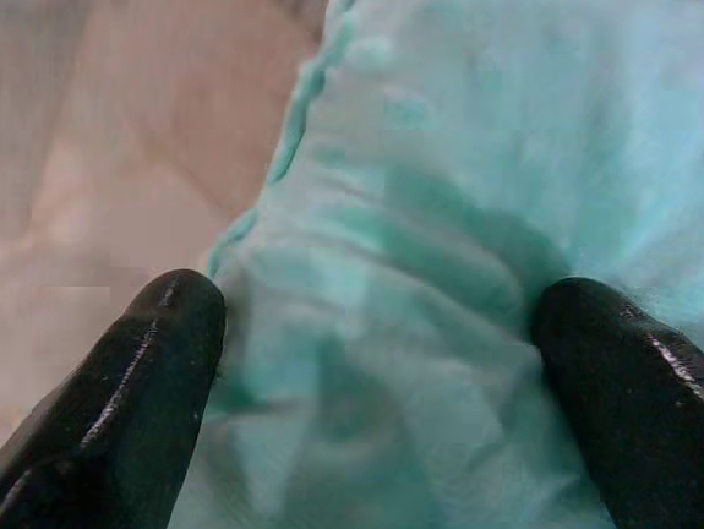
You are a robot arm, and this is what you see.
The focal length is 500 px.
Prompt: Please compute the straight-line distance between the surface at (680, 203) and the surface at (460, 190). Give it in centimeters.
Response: Around 4.4 cm, point to point.

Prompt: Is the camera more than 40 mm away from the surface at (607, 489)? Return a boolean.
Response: true

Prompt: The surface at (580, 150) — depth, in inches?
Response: I'd say 4.0 in.

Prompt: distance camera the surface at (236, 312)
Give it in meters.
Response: I'd say 0.099 m.

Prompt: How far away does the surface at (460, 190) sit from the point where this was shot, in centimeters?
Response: That's 10.0 cm.

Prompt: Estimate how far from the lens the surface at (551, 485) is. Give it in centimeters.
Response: Maybe 7.9 cm.

